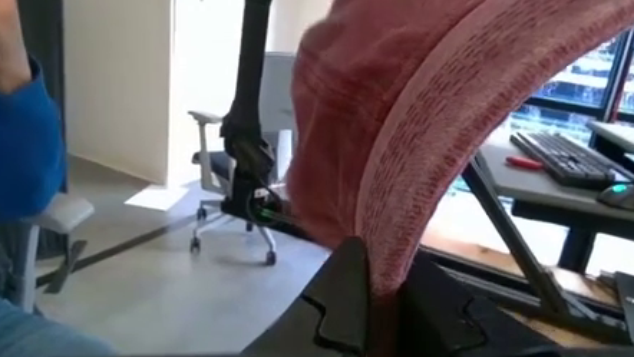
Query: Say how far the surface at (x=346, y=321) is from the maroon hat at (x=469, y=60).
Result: About 49 millimeters
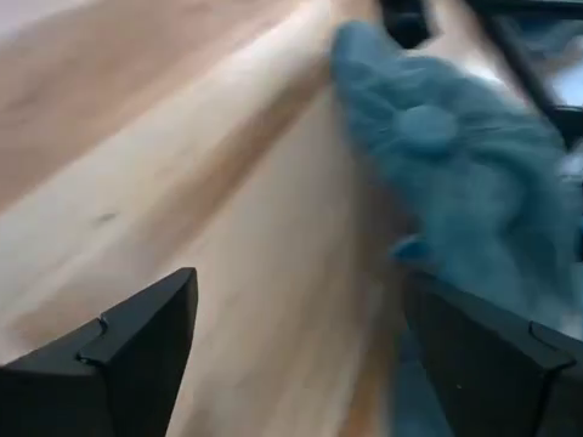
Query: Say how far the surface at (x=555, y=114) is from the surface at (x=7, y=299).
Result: About 669 millimeters
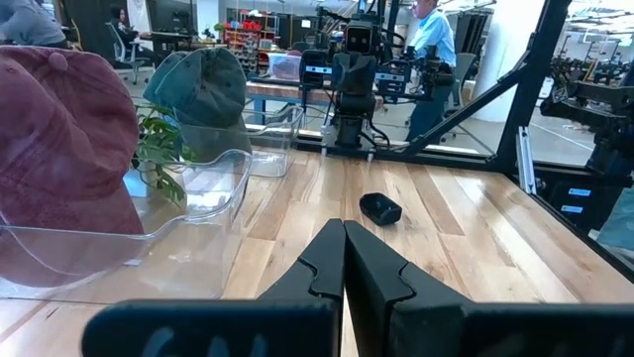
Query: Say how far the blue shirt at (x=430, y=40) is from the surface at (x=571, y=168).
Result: About 2524 millimeters
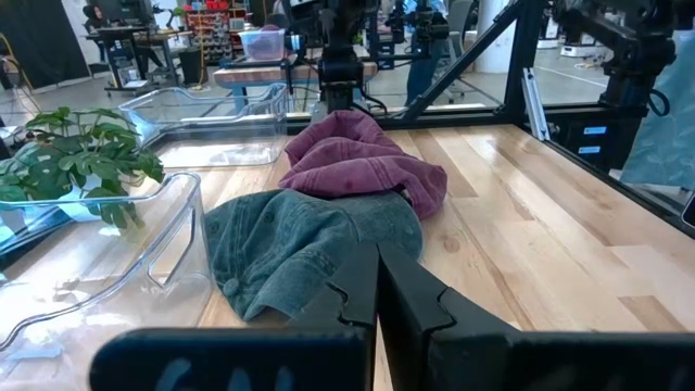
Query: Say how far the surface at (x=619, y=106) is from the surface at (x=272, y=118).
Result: About 734 millimeters
